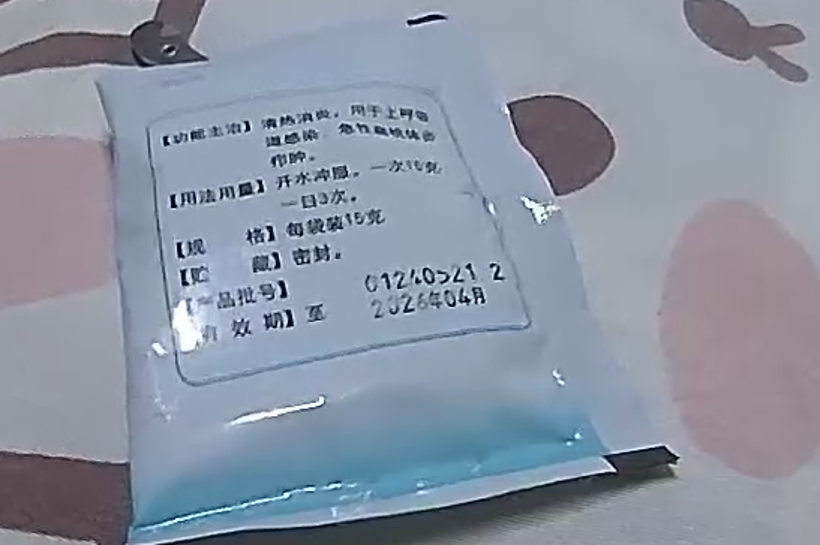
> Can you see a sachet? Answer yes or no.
Yes.
